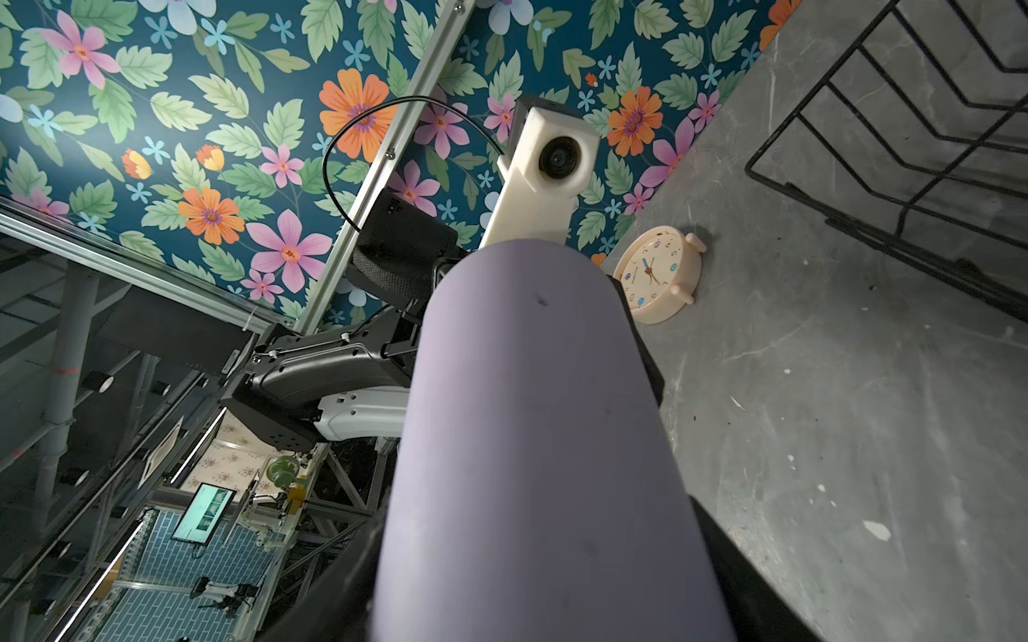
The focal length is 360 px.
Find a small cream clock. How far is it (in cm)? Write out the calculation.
Location: (662, 264)
Edges: (645, 323), (668, 226)
Apparent span = √((668 - 645)² + (323 - 226)²) = 100 px
Real span ≈ 13.1 cm
Depth = focal length × real span / apparent span = 360 × 13.1 / 100 = 47.2 cm
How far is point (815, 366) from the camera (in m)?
0.31
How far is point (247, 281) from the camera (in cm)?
65.2
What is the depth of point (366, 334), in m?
0.34
